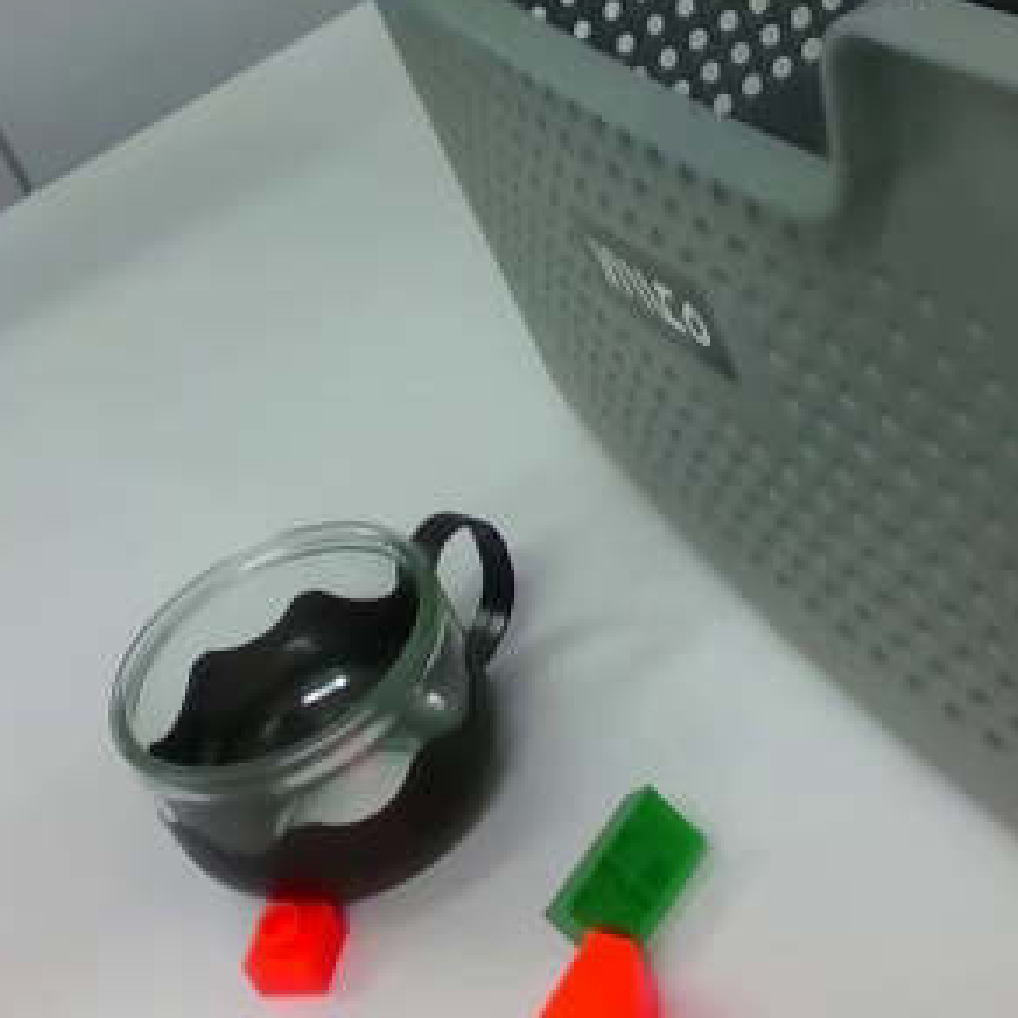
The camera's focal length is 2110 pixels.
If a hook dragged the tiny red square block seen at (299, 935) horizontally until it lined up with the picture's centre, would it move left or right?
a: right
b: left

a: right

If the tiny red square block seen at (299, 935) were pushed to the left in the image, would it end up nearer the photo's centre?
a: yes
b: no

b: no

